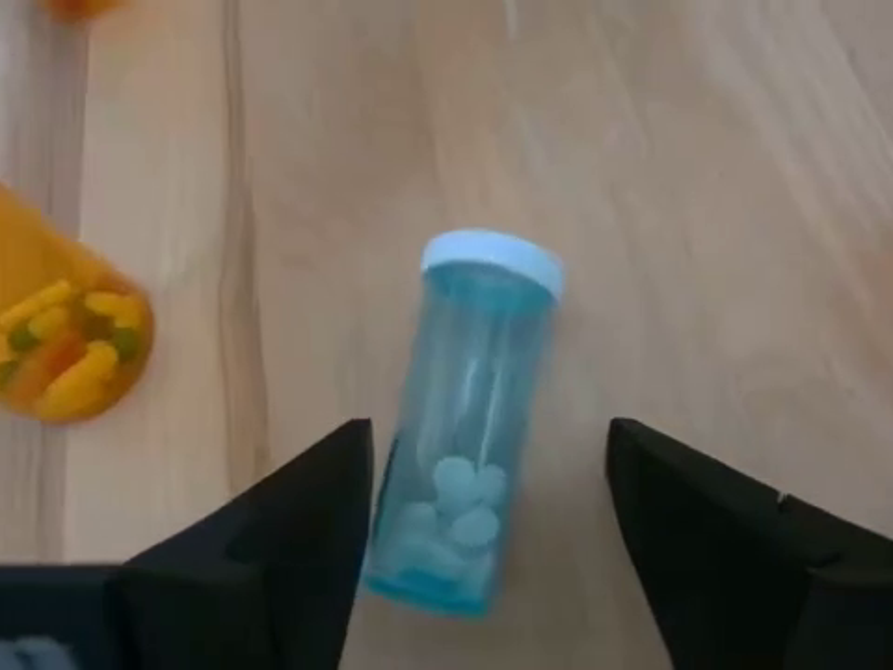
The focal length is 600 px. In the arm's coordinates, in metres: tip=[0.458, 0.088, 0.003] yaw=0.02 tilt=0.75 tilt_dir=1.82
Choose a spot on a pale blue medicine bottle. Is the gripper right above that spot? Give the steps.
Pale blue medicine bottle: at (462, 432)
Where the gripper would land: (487, 440)
Error right in the image ≈ -0.003 m
Error up in the image ≈ -0.001 m
Image right, in the arm's axes = (cos(yaw), sin(yaw)) = (cos(0.02), sin(0.02)) = (1.000, 0.020)
Image up, in the arm's axes = (-sin(yaw), cos(yaw)) = (-0.020, 1.000)
Move = error right × image right + error up × image up = -0.003 × (1.000, 0.020) + (-0.001) × (-0.020, 1.000) = (-0.003, -0.001) m
Target = tip + move = (0.458, 0.088) + (-0.003, -0.001) = (0.455, 0.087) m
Distance to move = √((-0.003)² + (-0.001)²) = 0.003 m
Lined up (within 0.02 m)? 0.003 < 0.02, so yes
